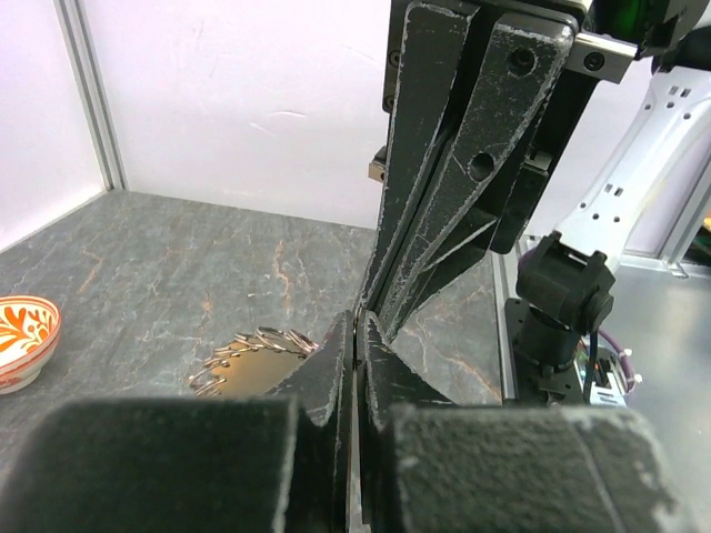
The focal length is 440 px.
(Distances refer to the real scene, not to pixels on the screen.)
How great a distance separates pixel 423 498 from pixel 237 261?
0.643 metres

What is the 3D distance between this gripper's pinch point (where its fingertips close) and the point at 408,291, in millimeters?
24

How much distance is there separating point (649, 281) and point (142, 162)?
0.910 metres

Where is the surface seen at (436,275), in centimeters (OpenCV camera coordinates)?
(3.2, 0.3, 18.7)

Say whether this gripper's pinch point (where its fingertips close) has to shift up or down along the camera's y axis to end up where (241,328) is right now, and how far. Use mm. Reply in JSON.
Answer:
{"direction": "down", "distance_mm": 54}

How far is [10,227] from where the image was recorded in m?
0.658

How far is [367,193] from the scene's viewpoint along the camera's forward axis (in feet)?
2.539

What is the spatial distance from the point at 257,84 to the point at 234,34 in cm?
7.8

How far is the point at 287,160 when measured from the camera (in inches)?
30.28

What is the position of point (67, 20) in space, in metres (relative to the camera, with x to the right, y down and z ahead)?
(-0.471, -0.396, 0.689)

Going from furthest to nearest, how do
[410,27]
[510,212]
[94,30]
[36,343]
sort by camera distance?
[94,30] > [36,343] > [510,212] > [410,27]

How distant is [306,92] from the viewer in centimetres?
70.1

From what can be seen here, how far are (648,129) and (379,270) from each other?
385 millimetres

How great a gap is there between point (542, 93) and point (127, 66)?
2.665ft

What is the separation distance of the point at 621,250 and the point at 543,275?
2.93 inches

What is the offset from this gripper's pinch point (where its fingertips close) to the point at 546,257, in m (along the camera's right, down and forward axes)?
(0.187, -0.030, 0.288)

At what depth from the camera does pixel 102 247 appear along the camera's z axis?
65.0 centimetres

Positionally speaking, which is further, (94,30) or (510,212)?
(94,30)

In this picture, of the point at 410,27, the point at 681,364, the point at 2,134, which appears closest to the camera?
the point at 410,27

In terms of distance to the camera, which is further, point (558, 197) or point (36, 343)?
point (558, 197)

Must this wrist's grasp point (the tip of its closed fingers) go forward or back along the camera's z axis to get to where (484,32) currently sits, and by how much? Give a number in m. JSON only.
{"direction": "back", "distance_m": 0.019}

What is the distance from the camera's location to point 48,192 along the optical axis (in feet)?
2.357

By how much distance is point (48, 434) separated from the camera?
0.106 ft

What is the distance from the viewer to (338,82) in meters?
0.684

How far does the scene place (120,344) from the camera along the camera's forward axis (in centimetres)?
48.7

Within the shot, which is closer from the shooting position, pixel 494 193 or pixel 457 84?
pixel 457 84

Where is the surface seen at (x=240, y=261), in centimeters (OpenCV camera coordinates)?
(-18.0, -1.0, 64.4)
